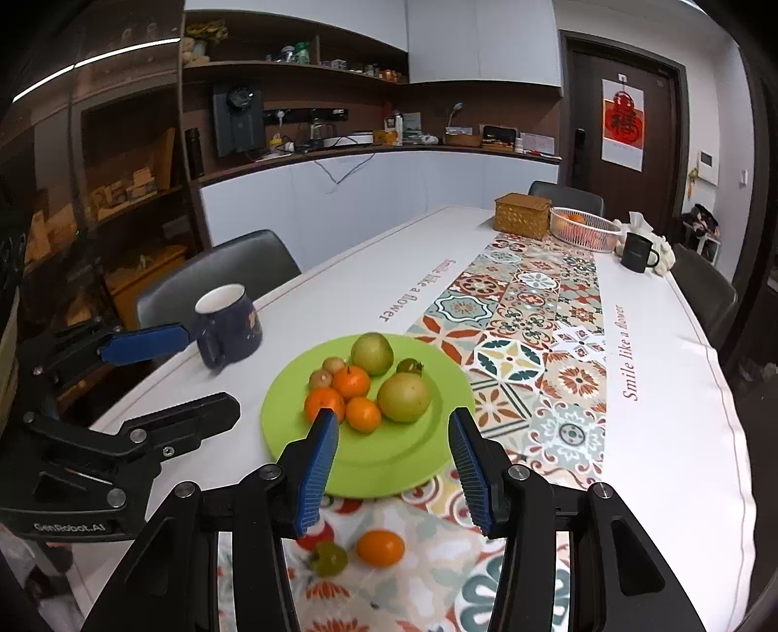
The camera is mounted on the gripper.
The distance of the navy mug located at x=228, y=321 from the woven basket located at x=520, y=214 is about 31.3 inches.
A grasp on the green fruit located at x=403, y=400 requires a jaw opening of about 2.0 inches.
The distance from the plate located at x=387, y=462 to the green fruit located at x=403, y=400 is 2.3 inches.
